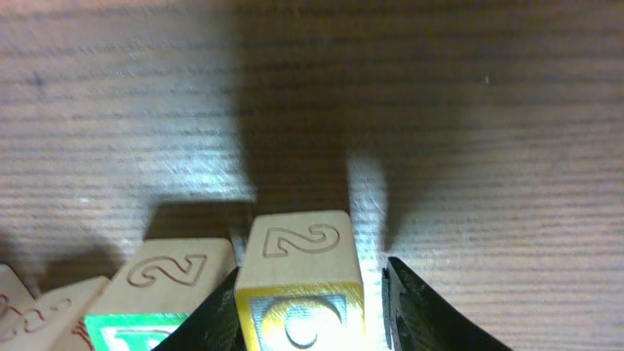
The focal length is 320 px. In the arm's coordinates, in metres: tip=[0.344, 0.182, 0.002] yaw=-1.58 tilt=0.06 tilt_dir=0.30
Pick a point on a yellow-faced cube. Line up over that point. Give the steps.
Yellow-faced cube: pixel (299, 292)
Spot straight below the gripper: (308, 290)
Gap right in the picture ≈ -0.002 m
Gap up in the picture ≈ 0.016 m
Picture right, in the arm's axes = (cos(yaw), sin(yaw)) = (cos(-1.58), sin(-1.58)) = (-0.009, -1.000)
Picture up, in the arm's axes = (-sin(yaw), cos(yaw)) = (1.000, -0.009)
Move = gap right * picture right + gap up * picture up = -0.002 * (-0.009, -1.000) + 0.016 * (1.000, -0.009) = (0.016, 0.002) m
Goal = tip + move = (0.344, 0.182) + (0.016, 0.002) = (0.360, 0.184) m
Length of the move = sqrt(0.016^2 + 0.002^2) = 0.016 m
Lined up before the move (within 0.02 m)? 0.016 < 0.02, so yes
